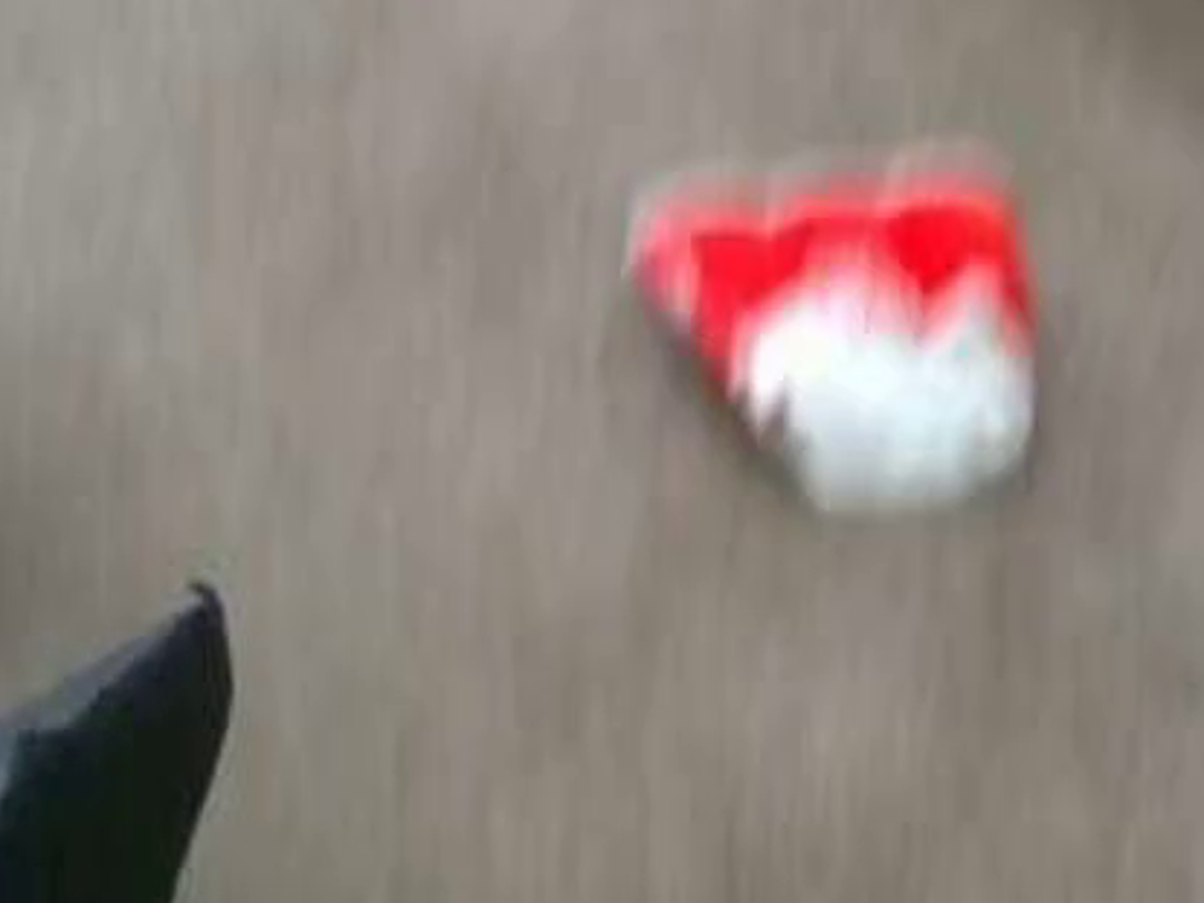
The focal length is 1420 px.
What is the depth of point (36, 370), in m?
0.561
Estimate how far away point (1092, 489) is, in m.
0.583
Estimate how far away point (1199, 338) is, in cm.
63.8
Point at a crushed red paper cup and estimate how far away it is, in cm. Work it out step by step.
Position in the image: (851, 300)
Edges: (695, 354), (1032, 318)
Span in pixels = sqrt((1032 - 695)**2 + (354 - 318)**2) = 339 px
Actual span ~ 13.9 cm
Depth = focal length * actual span / span in pixels = 1420 * 13.9 / 339 = 58.2 cm
